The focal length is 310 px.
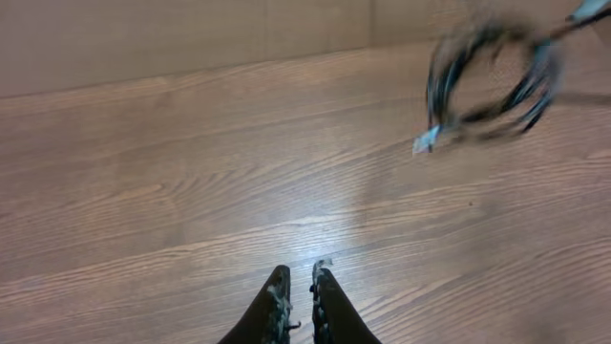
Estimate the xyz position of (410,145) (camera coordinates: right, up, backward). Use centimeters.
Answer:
(21.7, 5.7, -65.3)

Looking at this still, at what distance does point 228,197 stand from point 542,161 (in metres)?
0.662

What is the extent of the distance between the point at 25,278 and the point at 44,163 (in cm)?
20.8

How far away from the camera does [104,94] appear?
25.57 inches

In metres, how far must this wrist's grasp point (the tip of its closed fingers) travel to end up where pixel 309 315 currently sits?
0.464

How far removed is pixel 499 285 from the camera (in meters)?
0.553

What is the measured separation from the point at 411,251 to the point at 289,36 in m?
0.505

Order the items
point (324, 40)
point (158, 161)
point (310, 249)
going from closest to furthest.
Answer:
point (310, 249) → point (158, 161) → point (324, 40)

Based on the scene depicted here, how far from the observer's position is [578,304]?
0.550 m

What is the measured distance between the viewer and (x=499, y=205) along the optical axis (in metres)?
0.613

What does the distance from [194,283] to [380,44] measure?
66.2 cm

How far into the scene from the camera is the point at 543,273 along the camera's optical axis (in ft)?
1.859

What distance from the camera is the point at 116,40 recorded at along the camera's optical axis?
0.578 metres

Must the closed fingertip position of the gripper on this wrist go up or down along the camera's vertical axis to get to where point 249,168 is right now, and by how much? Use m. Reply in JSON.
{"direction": "up", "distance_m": 0.041}

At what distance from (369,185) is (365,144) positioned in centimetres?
9.1

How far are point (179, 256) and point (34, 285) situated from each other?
22.9 cm

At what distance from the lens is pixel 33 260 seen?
515 millimetres

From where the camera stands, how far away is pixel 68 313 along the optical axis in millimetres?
489

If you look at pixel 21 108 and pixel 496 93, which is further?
pixel 496 93

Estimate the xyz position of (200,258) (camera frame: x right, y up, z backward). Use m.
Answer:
(-0.183, -0.148, -0.535)

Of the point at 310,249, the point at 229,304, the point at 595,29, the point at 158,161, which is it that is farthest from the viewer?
the point at 595,29

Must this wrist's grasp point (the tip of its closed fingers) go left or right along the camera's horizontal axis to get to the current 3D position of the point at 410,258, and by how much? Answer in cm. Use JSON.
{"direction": "right", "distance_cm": 19.0}

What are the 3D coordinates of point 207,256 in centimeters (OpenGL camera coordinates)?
(-17.2, -14.5, -53.7)

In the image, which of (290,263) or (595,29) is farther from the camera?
(595,29)

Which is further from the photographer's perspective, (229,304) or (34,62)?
(34,62)

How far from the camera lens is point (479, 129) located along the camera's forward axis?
68.2 cm

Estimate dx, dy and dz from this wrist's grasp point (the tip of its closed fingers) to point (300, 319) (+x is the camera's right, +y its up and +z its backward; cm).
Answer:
(-1.0, -20.8, -41.3)
